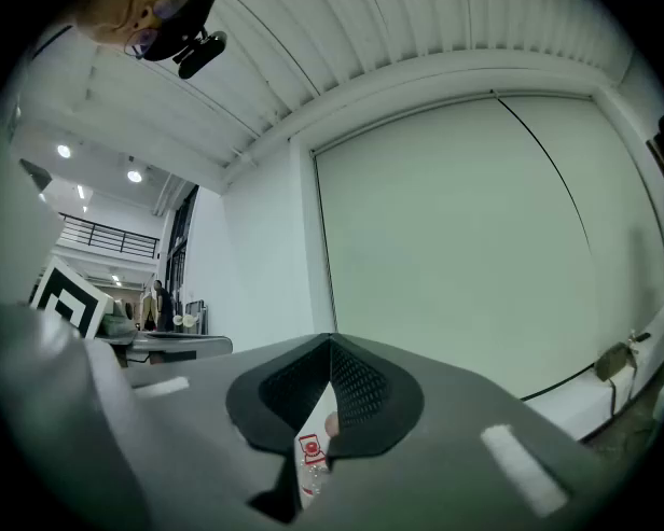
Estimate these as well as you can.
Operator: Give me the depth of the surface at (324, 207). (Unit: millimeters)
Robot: Around 1088 mm.
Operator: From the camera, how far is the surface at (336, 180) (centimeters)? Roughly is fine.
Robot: Close to 108 cm.
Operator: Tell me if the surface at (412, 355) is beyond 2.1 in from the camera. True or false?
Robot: true
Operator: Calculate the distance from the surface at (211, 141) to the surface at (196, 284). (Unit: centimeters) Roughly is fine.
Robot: The distance is about 153 cm.
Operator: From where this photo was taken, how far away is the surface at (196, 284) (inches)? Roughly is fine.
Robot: 61 in.
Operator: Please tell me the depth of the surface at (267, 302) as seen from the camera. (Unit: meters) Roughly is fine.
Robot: The surface at (267, 302) sits about 0.97 m away.
